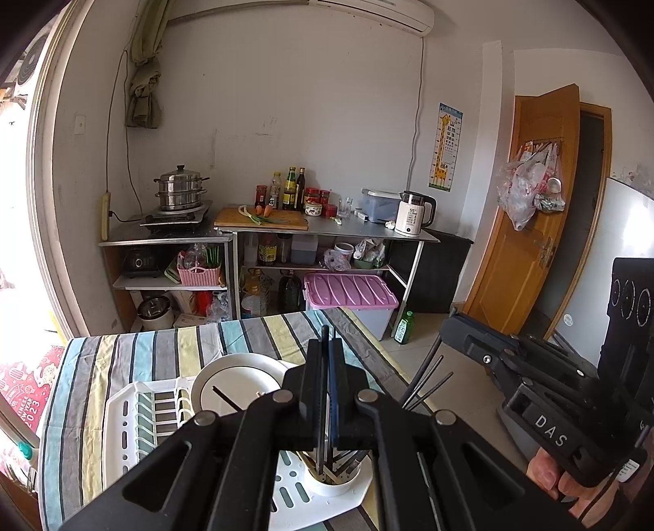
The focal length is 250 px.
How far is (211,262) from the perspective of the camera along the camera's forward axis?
3.758ft

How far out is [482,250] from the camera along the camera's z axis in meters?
1.796

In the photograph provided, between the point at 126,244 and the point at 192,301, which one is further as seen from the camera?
the point at 192,301

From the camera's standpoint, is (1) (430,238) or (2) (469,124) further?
(2) (469,124)

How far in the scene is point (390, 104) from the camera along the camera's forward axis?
52.14 inches

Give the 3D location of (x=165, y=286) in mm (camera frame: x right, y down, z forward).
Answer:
(-800, 30, 1100)

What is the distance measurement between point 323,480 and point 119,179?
1545 millimetres

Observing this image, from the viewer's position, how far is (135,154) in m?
1.077

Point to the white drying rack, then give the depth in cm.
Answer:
(135, 413), 28.2 cm

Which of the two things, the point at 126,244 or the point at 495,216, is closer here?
the point at 126,244

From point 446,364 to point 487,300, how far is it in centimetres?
66.0

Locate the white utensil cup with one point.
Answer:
[341, 488]

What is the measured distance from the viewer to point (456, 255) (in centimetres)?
178.0

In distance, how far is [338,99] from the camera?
1261mm

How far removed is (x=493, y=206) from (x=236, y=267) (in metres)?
1.909

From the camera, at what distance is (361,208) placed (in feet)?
5.224

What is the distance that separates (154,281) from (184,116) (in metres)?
0.980

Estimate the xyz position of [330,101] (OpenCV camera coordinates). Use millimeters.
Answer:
(42, -1100, 1260)

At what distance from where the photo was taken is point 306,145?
136.7 cm
